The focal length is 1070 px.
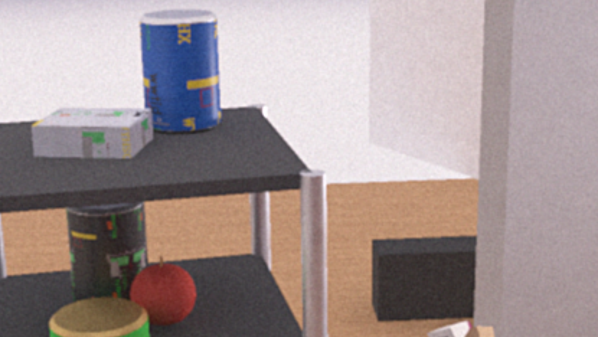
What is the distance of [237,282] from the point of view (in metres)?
1.091

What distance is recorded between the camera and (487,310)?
263.3 cm

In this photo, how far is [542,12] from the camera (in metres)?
2.311

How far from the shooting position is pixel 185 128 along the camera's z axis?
3.314 ft

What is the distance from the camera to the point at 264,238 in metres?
1.162

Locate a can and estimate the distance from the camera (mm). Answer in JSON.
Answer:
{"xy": [105, 249], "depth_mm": 984}

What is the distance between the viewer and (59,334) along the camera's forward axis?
0.902 metres

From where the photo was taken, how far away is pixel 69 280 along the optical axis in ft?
3.629

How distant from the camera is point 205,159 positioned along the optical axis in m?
0.930
